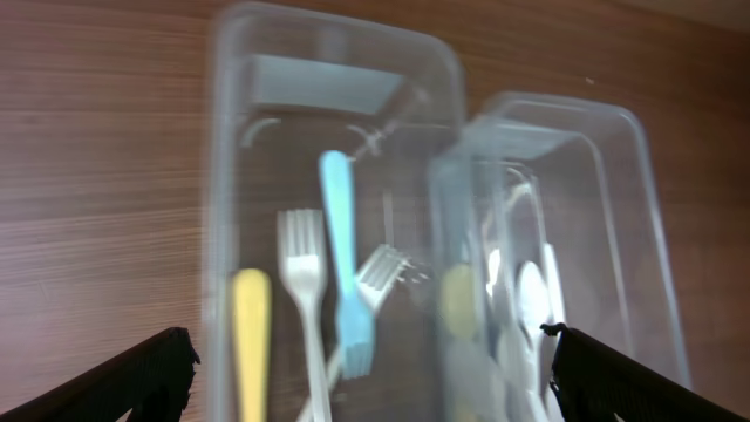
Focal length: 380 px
1. Using only one horizontal arrow key, which one, right or left, walks a crosshair from the white plastic fork near 379,273 onto the yellow spoon near 251,299?
left
2. Which direction, left or right, must x grow across the image so that the yellow spoon near 251,299 gets a smaller x than the white plastic fork near 379,273?
right
